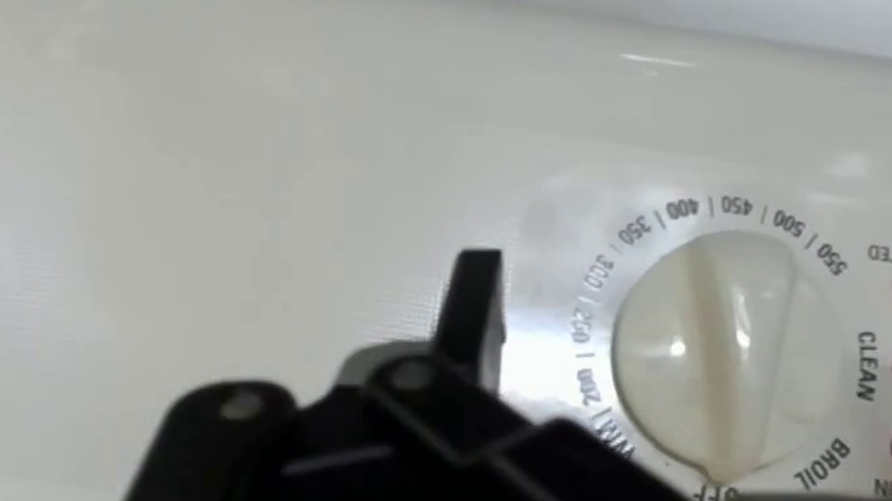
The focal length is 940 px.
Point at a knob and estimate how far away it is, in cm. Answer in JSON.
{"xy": [726, 353], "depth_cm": 20.7}
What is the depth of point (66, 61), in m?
0.227
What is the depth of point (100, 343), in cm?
20.6
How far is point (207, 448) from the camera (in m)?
0.101
